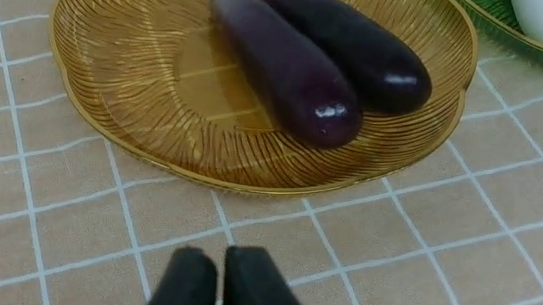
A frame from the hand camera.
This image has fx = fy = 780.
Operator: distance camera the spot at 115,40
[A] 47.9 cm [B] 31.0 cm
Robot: A
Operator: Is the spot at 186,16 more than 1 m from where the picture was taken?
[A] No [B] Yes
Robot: A
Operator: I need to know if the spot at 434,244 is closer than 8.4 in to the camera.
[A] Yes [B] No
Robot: B
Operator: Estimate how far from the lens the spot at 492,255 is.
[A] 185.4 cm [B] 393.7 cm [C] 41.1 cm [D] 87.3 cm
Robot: C
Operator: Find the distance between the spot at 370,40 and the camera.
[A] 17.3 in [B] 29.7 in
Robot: A
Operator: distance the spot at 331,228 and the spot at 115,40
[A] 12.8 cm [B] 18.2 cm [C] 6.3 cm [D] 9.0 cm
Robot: B
